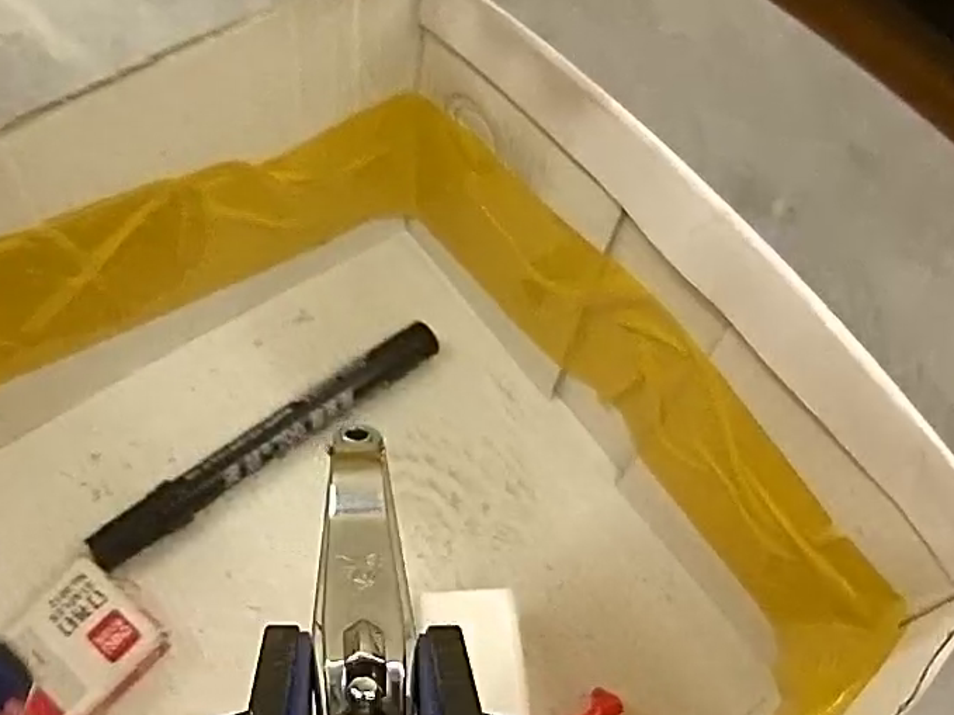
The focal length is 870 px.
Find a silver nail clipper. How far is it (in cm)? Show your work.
Position in the image: (358, 580)
Edge pixels: (315, 597), (410, 597)
Size in pixels = 410 − 315 = 95 px
Actual size ≈ 1.4 cm
Distance = focal length × actual size ÷ size in pixels = 870 × 1.4 ÷ 95 = 12.8 cm
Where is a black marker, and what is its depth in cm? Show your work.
Position in the image: (267, 447)
Edge pixels: (93, 559), (432, 329)
Size in pixels = √((432 − 93)² + (559 − 329)²) = 410 px
Actual size ≈ 13.5 cm
Distance = focal length × actual size ÷ size in pixels = 870 × 13.5 ÷ 410 = 28.6 cm
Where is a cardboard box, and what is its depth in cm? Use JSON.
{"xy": [717, 257], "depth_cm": 18.7}
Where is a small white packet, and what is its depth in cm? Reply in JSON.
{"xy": [99, 637], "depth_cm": 24.2}
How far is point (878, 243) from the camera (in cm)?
33.8
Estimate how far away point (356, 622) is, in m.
0.125
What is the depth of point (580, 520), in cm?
27.6
